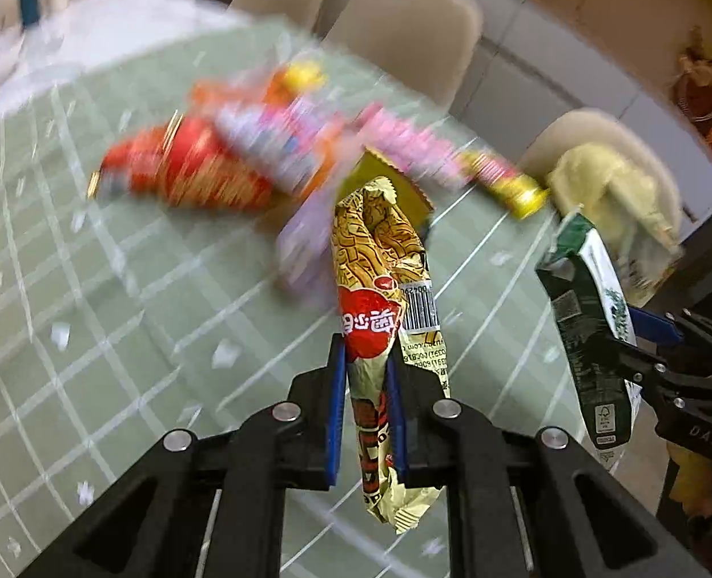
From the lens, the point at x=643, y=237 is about 31.6 cm away.
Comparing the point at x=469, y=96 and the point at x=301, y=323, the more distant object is the point at x=469, y=96.
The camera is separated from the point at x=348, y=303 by 11.5 cm.
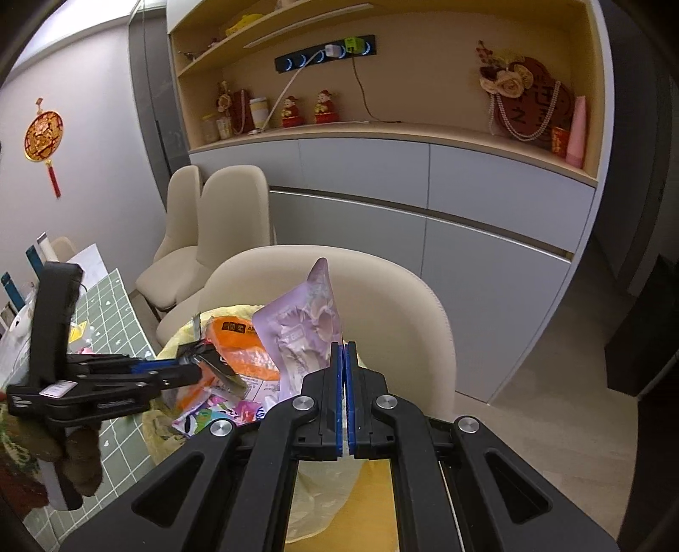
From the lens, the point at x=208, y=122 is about 105.0 cm away.
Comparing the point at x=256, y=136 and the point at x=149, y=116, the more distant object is the point at x=149, y=116.
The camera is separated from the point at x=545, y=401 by 85.8 cm.
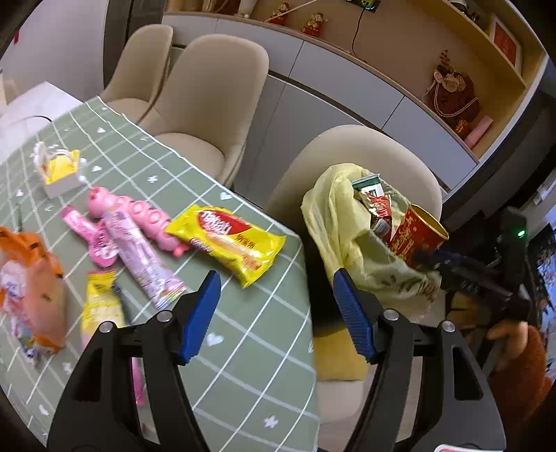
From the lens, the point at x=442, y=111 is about 67.9 cm away.
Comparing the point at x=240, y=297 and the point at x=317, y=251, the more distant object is the point at x=317, y=251.
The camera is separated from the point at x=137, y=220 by 19.3 cm.
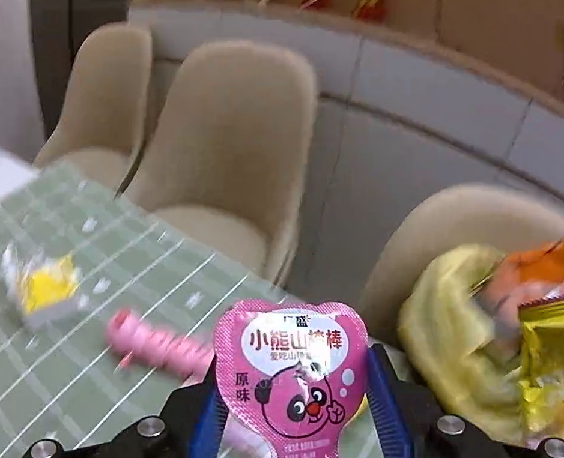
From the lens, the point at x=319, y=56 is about 86.8 cm away.
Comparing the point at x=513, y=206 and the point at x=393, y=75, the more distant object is the point at x=393, y=75.
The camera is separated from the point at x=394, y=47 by 76.6 cm.
